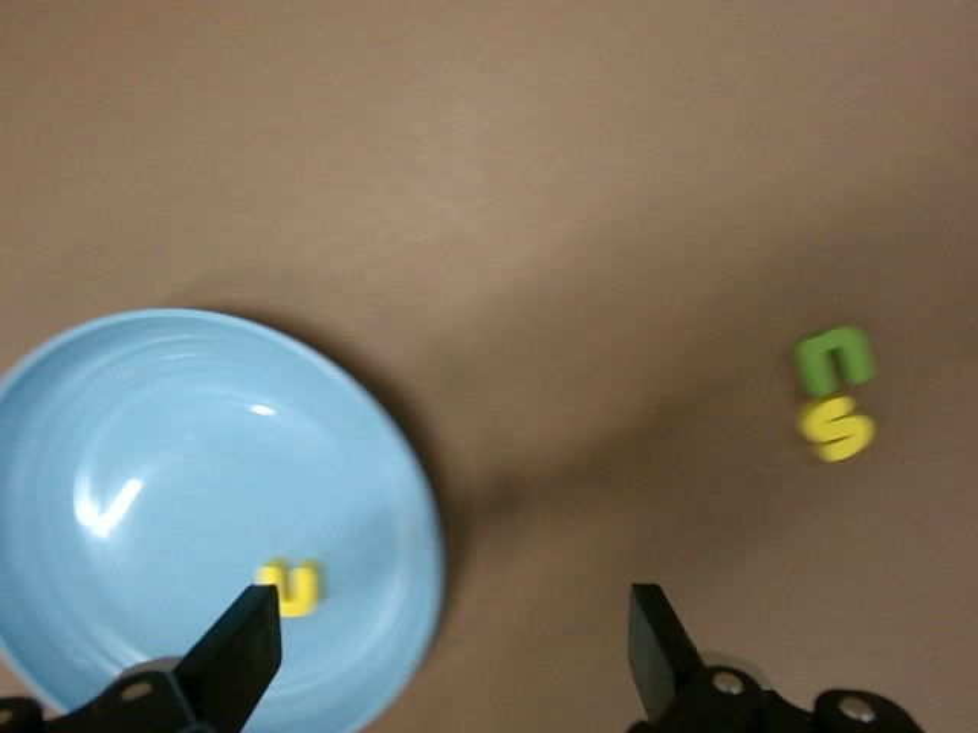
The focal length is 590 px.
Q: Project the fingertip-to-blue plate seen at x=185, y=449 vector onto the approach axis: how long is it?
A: Roughly 8.5 centimetres.
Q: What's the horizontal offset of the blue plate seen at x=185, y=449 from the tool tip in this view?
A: Left 11.9 centimetres.
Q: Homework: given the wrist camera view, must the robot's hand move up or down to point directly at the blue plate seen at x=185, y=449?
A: Up.
